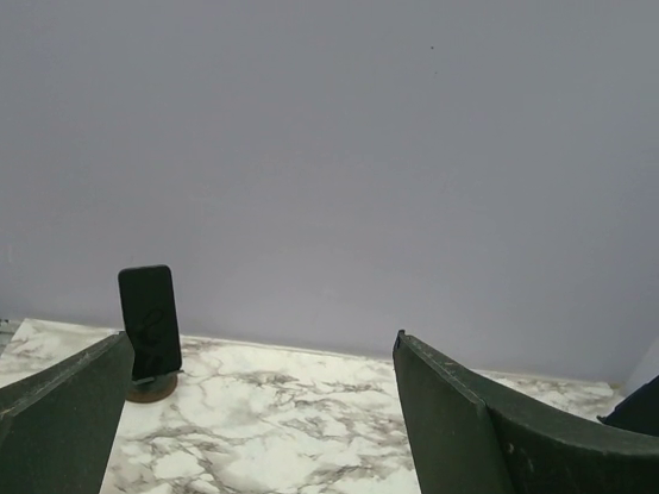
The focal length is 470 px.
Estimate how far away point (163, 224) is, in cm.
68.9
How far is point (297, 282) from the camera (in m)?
0.758
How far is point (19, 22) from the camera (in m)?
0.547
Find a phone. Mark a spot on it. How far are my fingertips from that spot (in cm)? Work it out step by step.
Where the fingertips would meet: pixel (261, 348), depth ≈ 14.9 cm
Phone: pixel (148, 298), depth ≈ 60.9 cm
Ahead = object depth - fingertip depth = 60.9 - 14.9 = 46.0 cm
Right of the fingertips ≈ -16.8 cm
Down from the fingertips ≈ -0.7 cm
Straight-line distance = sqrt(ahead^2 + right^2 + down^2) = sqrt(46.0^2 + (-16.8)^2 + (-0.7)^2) = 49.0 cm
